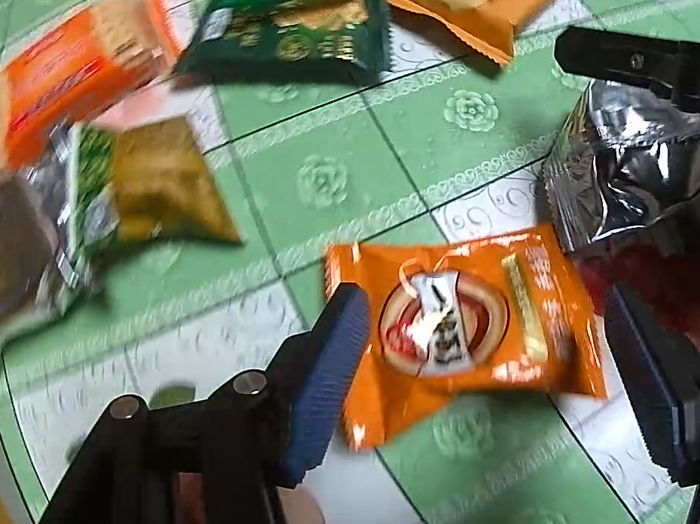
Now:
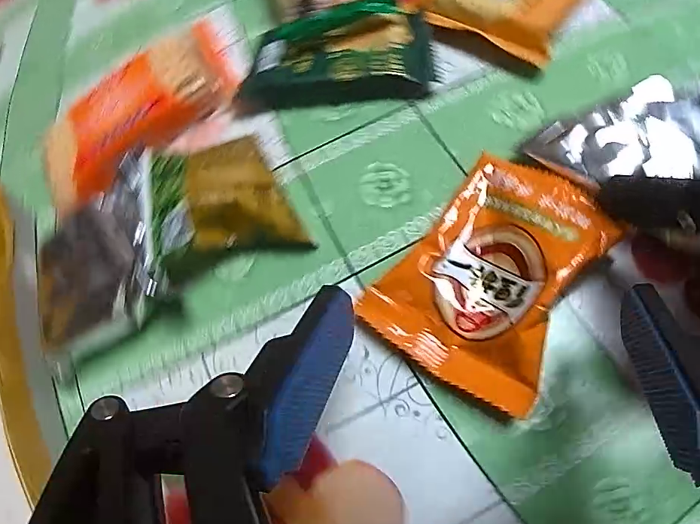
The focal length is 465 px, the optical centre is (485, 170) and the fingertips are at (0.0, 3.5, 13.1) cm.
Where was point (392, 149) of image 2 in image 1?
[334, 141]
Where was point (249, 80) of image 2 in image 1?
[192, 49]
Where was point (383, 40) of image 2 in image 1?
[337, 18]
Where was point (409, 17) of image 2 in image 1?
out of view
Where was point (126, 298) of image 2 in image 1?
[50, 286]
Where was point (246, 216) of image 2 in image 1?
[173, 206]
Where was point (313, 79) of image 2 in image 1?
[258, 55]
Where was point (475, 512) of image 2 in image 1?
out of view
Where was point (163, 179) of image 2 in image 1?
[90, 159]
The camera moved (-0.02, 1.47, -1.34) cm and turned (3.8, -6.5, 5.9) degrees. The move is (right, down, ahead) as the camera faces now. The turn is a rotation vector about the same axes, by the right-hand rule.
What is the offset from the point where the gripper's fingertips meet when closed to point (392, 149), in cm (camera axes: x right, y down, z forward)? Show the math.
In image 1: (334, 141)
Lens distortion: small
Corrected for the turn = (334, 141) rotated by (-3.8, 6.5, -5.9) degrees = (390, 185)
Disparity in y = 185 - 149 = 36 px
Pixels from centre = 185 - 170 = 15 px
Depth = (focal length * move down - pixels from centre * move ahead) / disparity = (465 * 1.47 - 15 * (-1.34)) / 36 = (683.55 - (-20.1)) / 36 = 703.65 / 36 = 19.5 cm
Right of the camera = (x - centre x) * depth / focal length = (392 - 485) * 19.5 / 465 = -3.9 cm
Down from the camera = (y - centre y) * depth / focal length = (149 - 170) * 19.5 / 465 = -0.9 cm
From the fingertips = (right, down, depth) - fingertips = (-3.9, -0.9, 19.5) - (0.0, 3.5, 13.1) = (-3.9, -4.4, 6.4) cm
Between the fingers? no
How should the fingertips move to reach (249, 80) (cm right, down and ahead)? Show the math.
In image 1: (192, 49)
Lens distortion: too large to triangulate
Estimated depth ~ 20.0 cm
Right of the camera ~ -11.3 cm
Down from the camera ~ -4.3 cm
From the fingertips = (right, down, depth) - fingertips = (-11.3, -4.3, 20.0) - (0.0, 3.5, 13.1) = (-11.3, -7.8, 6.9) cm
Between the fingers? no
